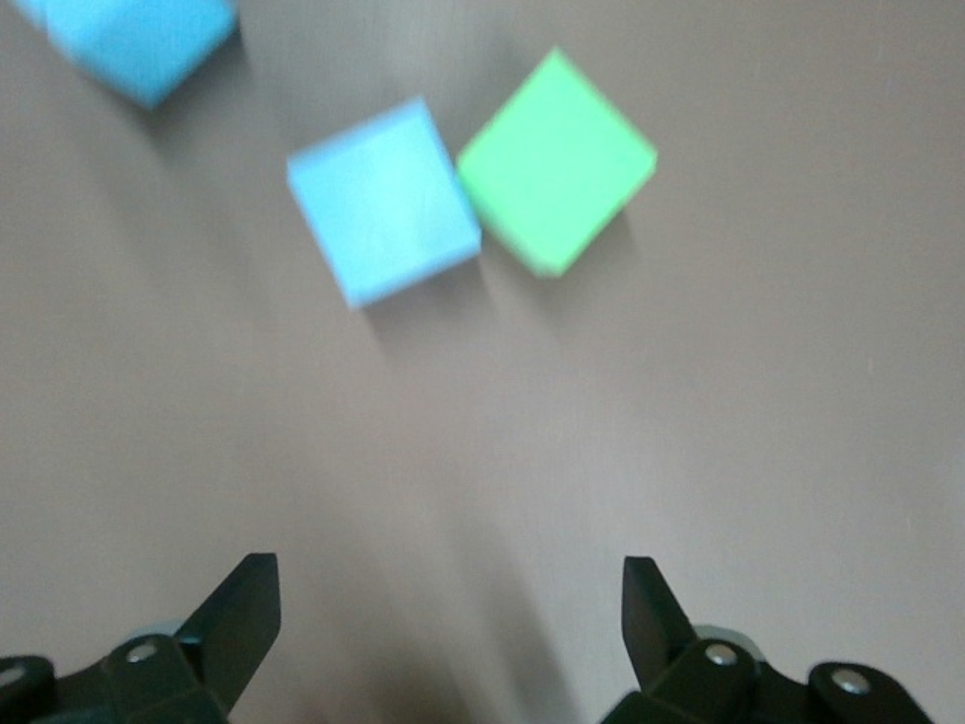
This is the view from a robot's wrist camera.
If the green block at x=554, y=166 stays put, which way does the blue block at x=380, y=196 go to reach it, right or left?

Right.

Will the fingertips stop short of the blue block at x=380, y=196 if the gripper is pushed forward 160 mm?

No.

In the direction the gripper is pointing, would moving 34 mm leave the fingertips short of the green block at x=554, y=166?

Yes.

